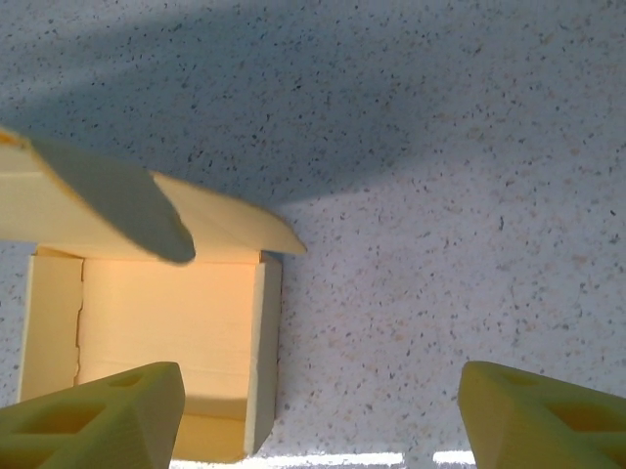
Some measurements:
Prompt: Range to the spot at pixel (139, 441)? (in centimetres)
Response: 7.3 cm

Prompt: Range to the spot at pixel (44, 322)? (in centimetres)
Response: 23.9 cm

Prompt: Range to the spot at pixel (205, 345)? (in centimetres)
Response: 24.9 cm

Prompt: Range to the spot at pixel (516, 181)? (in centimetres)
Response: 22.0 cm

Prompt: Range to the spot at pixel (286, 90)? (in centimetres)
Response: 25.1 cm

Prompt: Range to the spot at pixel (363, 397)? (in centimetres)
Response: 22.7 cm

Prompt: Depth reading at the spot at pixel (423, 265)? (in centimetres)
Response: 22.7 cm

